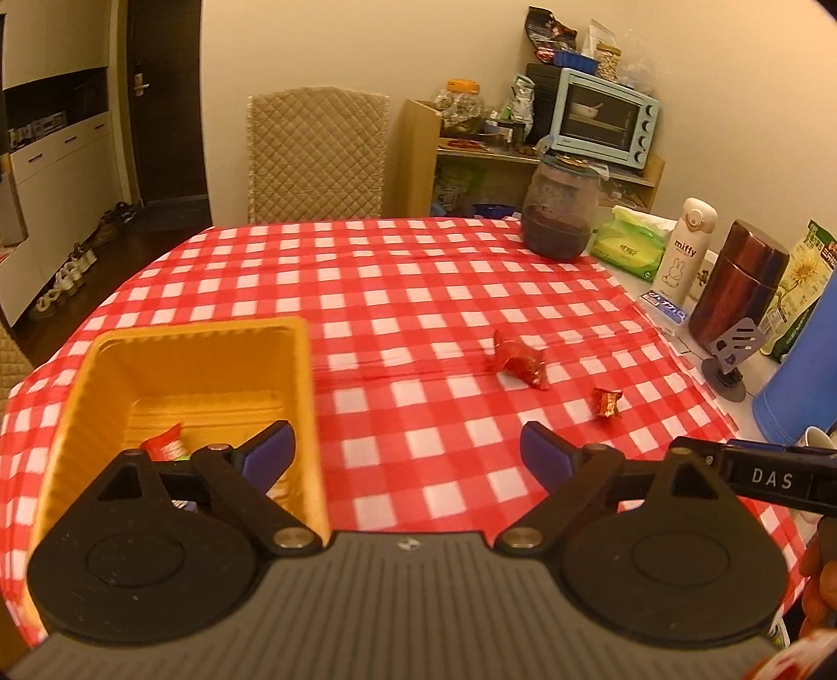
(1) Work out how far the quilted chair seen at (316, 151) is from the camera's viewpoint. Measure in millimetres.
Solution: The camera is 1073 mm from the quilted chair seen at (316, 151).
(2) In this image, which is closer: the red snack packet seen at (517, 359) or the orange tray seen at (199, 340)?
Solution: Closer: the orange tray
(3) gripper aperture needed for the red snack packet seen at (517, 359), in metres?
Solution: 0.03 m or so.
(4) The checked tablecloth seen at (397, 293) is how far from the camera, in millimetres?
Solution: Looks like 492 mm.
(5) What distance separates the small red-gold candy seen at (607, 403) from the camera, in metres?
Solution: Roughly 0.35 m.
